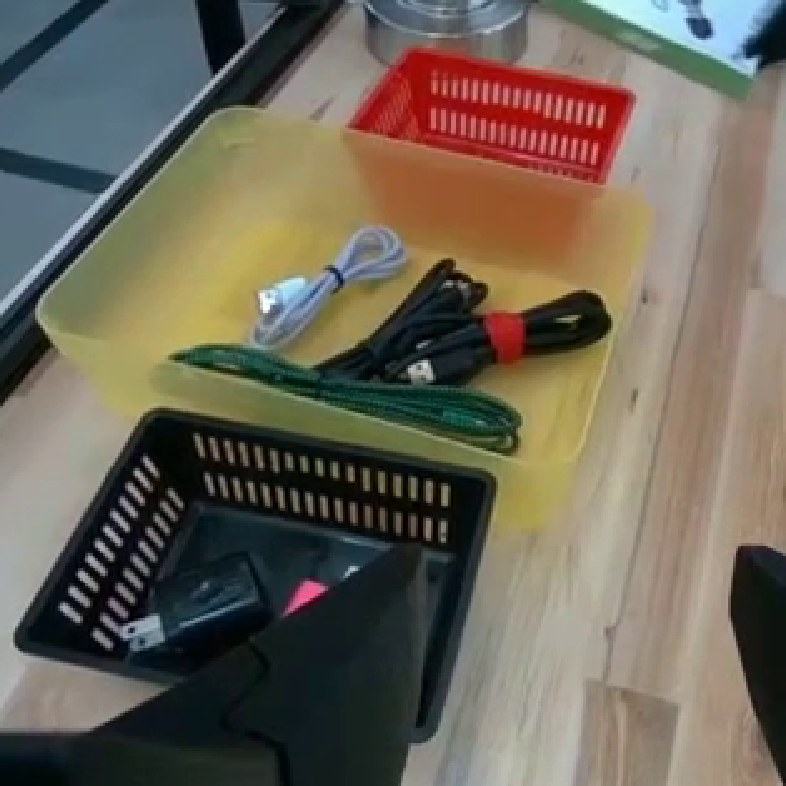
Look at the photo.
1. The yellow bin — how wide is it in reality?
260 millimetres
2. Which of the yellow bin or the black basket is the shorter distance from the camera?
the black basket
